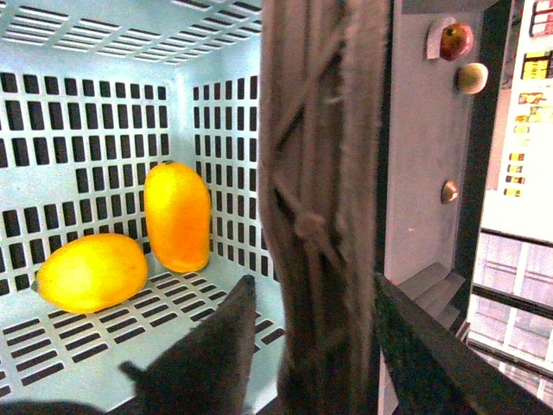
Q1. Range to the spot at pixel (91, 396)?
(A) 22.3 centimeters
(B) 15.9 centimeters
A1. (A) 22.3 centimeters

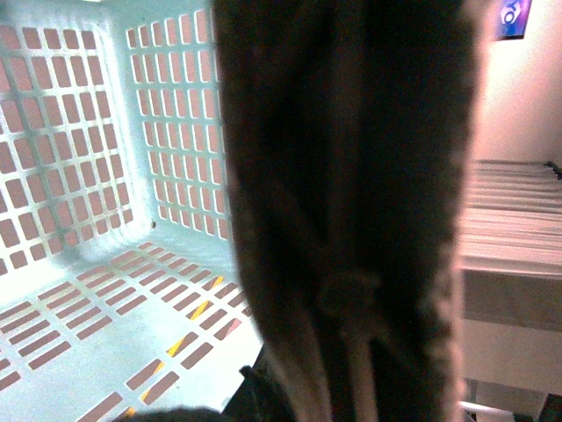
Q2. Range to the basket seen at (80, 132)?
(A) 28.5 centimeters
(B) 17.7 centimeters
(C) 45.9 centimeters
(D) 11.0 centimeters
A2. (A) 28.5 centimeters

